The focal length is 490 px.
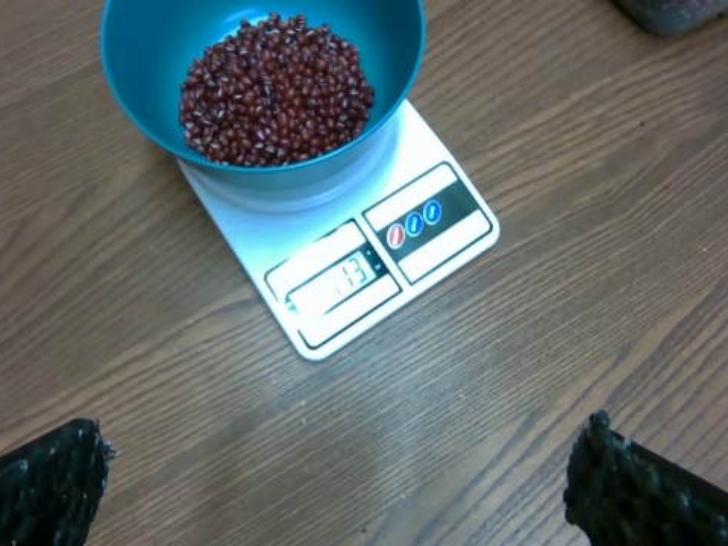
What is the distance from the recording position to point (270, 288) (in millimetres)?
302

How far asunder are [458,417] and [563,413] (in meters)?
0.07

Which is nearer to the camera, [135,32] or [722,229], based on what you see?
[135,32]

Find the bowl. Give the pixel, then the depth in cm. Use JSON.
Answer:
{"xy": [266, 82], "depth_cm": 30.1}

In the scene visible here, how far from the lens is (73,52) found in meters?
0.36

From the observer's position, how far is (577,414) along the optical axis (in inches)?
12.20

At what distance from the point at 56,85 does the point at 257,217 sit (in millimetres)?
198

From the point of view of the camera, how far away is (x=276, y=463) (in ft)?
0.97

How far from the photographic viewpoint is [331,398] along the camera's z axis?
1.003 ft

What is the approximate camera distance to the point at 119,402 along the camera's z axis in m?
0.30

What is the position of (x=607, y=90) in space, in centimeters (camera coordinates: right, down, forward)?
(18.1, -13.6, 37.2)

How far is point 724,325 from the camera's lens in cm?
32.9

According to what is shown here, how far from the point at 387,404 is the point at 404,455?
0.03 metres

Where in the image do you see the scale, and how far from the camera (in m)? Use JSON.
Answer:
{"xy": [382, 251], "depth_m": 0.313}

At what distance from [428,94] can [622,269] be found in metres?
0.18

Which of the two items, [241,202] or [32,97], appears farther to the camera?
[32,97]

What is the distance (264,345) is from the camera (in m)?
0.31

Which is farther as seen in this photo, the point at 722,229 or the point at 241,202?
the point at 722,229

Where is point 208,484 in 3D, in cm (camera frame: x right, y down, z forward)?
(-9.3, 12.6, 28.9)
